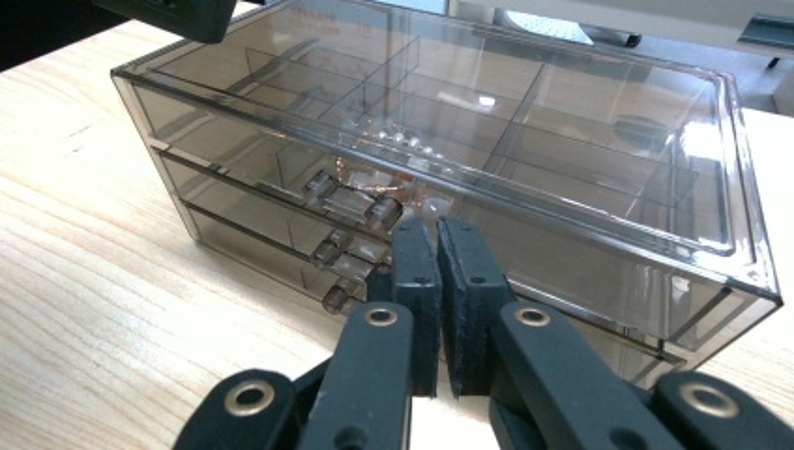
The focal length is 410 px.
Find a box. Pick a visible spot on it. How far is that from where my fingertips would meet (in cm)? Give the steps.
Where the fingertips would meet: at (428, 255), depth: about 11.2 cm
Box: at (375, 87), depth: about 26.1 cm
Forward = object depth - fingertip depth = 26.1 - 11.2 = 14.9 cm
Right of the fingertips: about -2.2 cm
Down from the fingertips: about -9.7 cm
Distance = sqrt(forward^2 + right^2 + down^2) = sqrt(14.9^2 + (-2.2)^2 + (-9.7)^2) = 17.9 cm
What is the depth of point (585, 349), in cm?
6.1
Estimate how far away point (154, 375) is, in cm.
18.4
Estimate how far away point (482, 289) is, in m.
0.075
